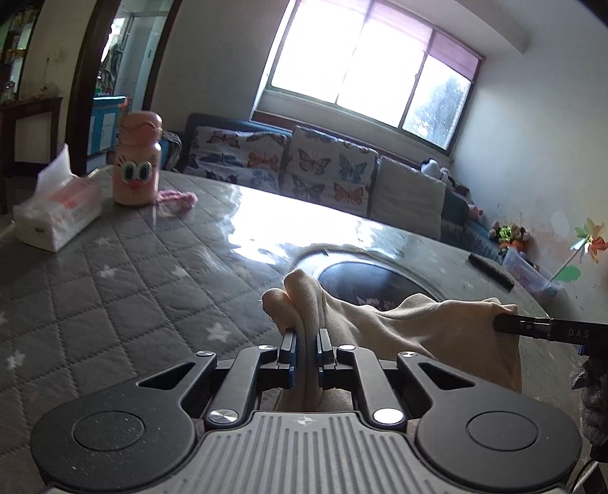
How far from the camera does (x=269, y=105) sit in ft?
7.424

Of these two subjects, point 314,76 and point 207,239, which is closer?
point 207,239

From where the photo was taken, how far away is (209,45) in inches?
56.94

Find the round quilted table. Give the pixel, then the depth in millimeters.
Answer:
[125, 281], 258 millimeters

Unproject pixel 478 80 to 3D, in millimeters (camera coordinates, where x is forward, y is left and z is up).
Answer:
(2181, -1908, 2062)

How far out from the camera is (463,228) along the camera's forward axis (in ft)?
6.931

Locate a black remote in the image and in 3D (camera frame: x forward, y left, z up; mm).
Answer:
[490,272], at (672, -517, -16)

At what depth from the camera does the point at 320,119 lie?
2.394 meters

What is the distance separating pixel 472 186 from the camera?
2.341 metres

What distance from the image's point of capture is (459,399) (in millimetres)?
61

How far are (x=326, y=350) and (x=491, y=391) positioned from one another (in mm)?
67

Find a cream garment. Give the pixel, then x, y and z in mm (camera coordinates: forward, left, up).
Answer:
(410, 323), at (196, -77, -42)

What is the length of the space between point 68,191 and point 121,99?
11.420 ft

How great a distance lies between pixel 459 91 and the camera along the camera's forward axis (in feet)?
7.716

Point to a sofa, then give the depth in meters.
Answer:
[304,167], 1.759 meters

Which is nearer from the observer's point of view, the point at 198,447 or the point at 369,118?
the point at 198,447

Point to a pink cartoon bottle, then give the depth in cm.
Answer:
(138, 169), 36.0 cm

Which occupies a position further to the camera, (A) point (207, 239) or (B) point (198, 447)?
(A) point (207, 239)

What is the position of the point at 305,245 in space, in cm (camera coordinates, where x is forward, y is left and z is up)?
(46.2, 0.2, 3.4)

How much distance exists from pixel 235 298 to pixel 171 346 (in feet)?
0.315

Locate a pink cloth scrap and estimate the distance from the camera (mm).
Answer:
[177, 198], 431 mm

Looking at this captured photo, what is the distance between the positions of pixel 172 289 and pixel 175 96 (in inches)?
78.76

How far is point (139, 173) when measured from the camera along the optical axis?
1.196 ft
